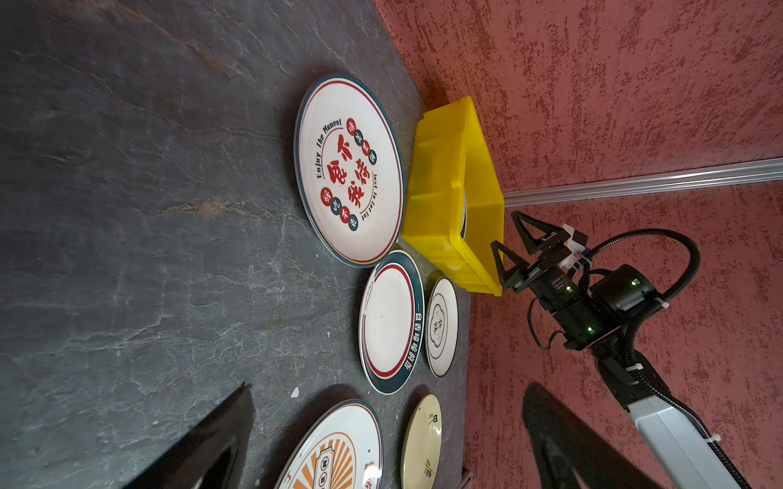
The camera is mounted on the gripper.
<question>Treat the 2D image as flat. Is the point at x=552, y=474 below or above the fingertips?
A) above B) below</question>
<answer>B)</answer>
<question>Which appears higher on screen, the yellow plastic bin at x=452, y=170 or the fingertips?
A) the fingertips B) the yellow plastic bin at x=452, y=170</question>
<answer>B)</answer>
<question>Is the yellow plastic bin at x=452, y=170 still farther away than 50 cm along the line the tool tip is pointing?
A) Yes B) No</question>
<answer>B)</answer>
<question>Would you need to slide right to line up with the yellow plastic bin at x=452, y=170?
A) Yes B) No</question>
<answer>A)</answer>
